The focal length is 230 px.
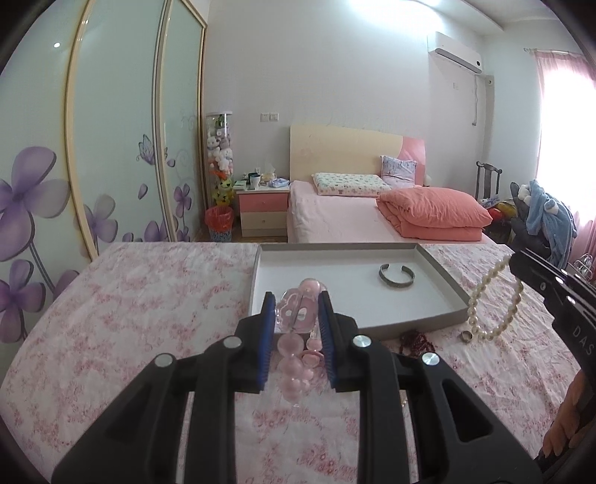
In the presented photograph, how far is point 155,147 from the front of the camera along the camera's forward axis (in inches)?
46.99

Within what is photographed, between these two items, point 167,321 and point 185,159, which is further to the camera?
point 185,159

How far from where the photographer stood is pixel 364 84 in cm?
184.3

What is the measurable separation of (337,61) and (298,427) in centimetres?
254.6

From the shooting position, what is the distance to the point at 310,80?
5.950ft

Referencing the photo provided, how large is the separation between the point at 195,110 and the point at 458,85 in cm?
304.7

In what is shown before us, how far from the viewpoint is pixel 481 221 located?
3.640 feet

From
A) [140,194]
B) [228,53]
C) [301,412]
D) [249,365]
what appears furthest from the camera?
[228,53]

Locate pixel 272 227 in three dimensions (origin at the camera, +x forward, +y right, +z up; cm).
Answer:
(208.8, -22.6, 14.0)

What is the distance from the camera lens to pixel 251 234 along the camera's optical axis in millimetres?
2112

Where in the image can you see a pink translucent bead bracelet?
(298,357)

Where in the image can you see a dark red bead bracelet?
[415,340]

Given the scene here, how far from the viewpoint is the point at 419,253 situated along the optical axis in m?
0.424

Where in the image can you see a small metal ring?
(465,336)

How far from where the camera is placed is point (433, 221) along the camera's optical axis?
1127mm

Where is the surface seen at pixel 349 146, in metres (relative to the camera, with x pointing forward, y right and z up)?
(2.072, 0.519, 0.949)

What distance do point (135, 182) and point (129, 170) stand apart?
0.295 ft

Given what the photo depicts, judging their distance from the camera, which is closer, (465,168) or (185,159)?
(185,159)

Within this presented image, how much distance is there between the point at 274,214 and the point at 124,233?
1.307 m

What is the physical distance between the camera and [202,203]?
2.168m
